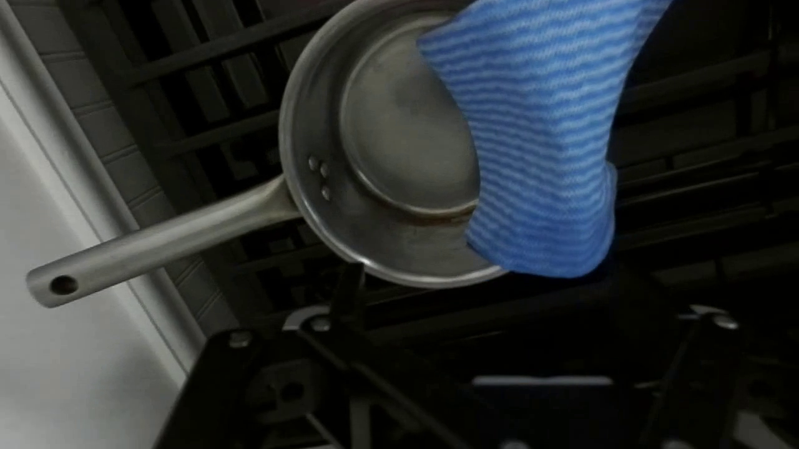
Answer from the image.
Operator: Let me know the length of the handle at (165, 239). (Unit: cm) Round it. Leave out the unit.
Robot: 15
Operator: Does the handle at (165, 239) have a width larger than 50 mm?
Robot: Nope
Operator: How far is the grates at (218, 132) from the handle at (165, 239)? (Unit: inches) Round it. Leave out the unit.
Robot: 4
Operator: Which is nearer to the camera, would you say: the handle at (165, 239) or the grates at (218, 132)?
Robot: handle
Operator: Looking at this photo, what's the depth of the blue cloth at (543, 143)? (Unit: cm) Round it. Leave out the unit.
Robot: 20
